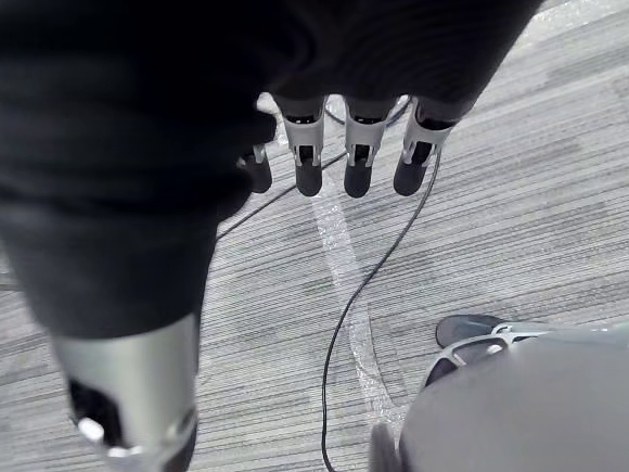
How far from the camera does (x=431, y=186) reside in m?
0.588

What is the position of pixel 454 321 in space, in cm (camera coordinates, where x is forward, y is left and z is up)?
(53.5, -23.2, -14.2)

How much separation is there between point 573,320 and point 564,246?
4.52 inches

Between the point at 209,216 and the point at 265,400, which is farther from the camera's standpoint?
the point at 265,400

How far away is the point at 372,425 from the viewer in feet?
1.797

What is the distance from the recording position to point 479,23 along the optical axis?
68 mm

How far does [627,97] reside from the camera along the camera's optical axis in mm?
532

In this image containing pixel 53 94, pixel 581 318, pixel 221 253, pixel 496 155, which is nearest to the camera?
pixel 53 94

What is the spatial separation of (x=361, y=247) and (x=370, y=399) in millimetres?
267

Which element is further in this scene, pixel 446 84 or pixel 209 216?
pixel 446 84

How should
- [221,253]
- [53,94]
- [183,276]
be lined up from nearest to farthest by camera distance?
[53,94] → [183,276] → [221,253]

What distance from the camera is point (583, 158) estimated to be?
1.749 ft

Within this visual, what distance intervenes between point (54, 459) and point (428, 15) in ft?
3.538

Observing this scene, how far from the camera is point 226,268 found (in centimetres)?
67.5

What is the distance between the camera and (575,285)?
19.94 inches

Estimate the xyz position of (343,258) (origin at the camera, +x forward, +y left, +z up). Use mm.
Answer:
(610, -54, -43)

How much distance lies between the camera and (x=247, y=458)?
599 mm

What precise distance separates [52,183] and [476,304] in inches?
23.14

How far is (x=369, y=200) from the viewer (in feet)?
2.018

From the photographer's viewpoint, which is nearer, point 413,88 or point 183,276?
point 183,276

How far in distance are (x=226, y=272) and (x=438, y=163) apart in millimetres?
460

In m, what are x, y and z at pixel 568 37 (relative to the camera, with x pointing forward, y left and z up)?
(0.573, -0.434, 0.339)

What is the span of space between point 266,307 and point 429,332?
0.998ft
